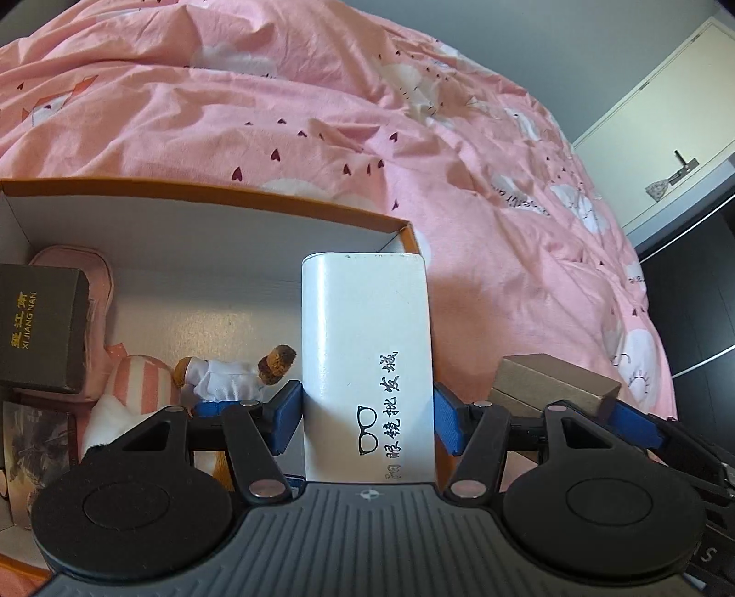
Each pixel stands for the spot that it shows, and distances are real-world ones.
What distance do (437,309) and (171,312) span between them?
0.735ft

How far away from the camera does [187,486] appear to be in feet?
0.18

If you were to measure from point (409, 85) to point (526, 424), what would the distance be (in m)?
0.63

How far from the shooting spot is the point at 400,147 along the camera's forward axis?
0.40 metres

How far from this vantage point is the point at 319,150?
31.9 centimetres

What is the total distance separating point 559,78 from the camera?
1539mm

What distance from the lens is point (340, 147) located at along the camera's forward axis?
355mm

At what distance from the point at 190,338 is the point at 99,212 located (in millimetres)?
121

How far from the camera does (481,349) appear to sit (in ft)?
0.94

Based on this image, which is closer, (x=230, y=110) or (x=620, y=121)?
(x=230, y=110)

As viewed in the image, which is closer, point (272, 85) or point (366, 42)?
point (272, 85)

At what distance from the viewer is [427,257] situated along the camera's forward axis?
1.031 feet

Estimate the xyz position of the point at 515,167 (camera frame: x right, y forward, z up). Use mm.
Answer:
(306, 629, 292)

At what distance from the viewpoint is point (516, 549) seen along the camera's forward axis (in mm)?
44

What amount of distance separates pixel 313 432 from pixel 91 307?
0.18m

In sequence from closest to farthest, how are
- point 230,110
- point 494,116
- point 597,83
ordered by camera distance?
point 230,110 → point 494,116 → point 597,83

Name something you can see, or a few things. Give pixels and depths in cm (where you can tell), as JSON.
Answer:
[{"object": "plush toys", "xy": [221, 374], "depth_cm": 19.2}, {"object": "dark box", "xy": [39, 329]}, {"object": "white glasses case", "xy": [365, 340]}]

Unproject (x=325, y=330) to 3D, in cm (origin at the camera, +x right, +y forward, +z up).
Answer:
(-1.6, 13.0, -0.9)
